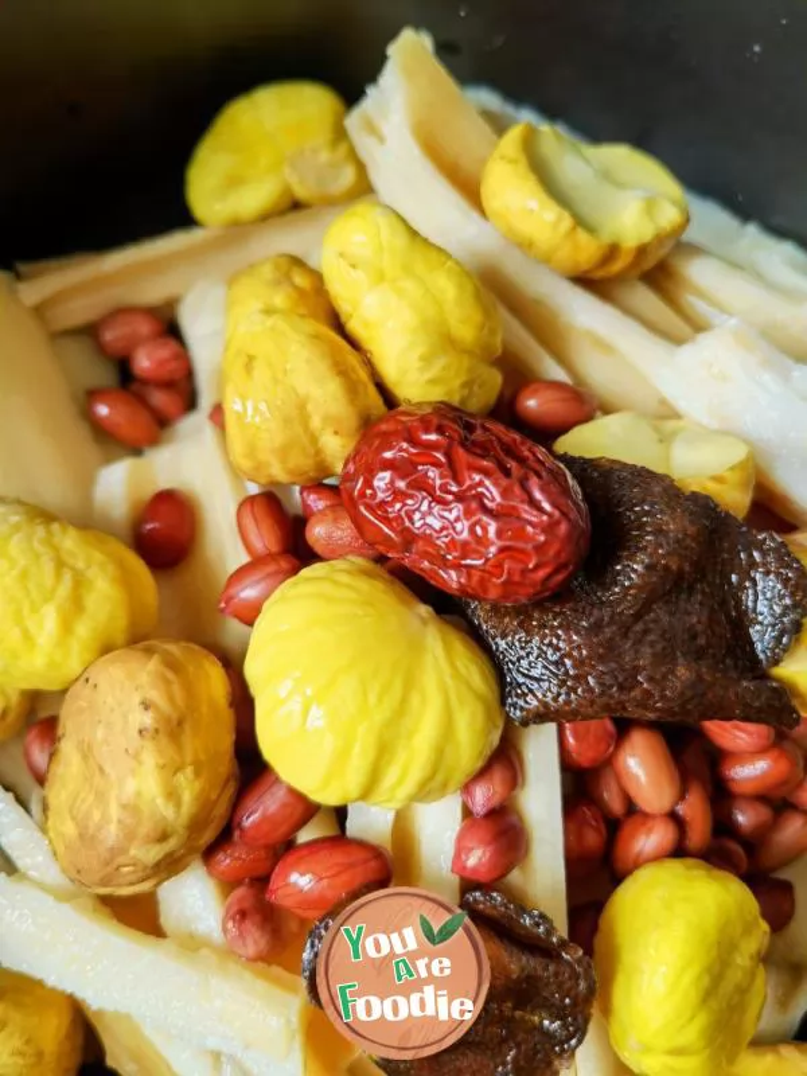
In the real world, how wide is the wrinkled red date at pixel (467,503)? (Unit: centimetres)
~2.1cm.
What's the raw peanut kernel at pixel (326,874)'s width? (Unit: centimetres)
~0.8cm.
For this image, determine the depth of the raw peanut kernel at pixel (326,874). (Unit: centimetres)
~19.2cm.
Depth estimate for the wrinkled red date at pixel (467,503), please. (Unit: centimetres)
~18.3cm.
